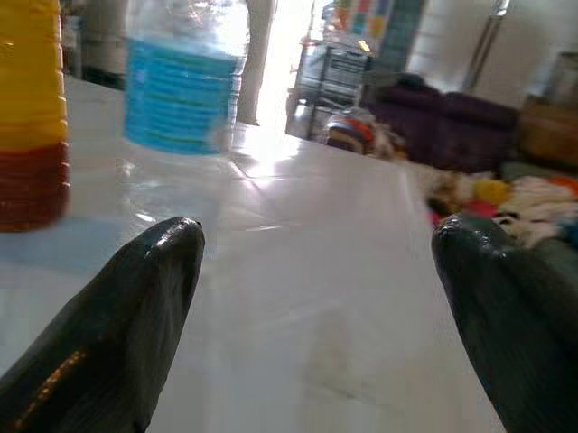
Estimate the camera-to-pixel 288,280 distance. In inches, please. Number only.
10.6

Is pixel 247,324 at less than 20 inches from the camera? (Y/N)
Y

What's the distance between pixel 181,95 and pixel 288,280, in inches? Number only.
5.8

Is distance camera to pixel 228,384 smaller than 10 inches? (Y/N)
Y

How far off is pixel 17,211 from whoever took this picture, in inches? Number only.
9.6

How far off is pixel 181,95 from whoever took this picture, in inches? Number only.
7.6

